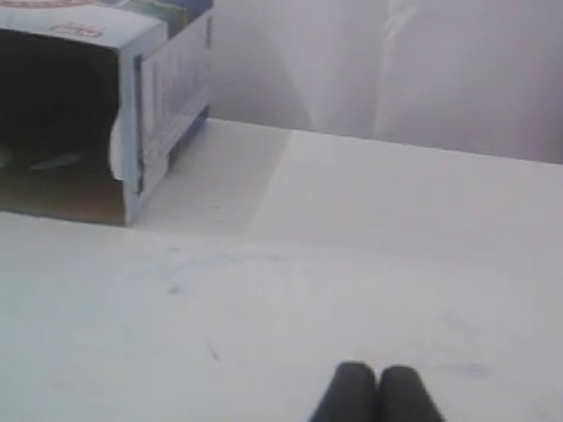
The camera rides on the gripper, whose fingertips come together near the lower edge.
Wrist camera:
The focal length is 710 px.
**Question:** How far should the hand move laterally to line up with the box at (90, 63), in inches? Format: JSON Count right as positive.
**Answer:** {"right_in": -7.1}

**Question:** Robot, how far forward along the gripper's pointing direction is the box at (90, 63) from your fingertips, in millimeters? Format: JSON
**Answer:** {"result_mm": 375}

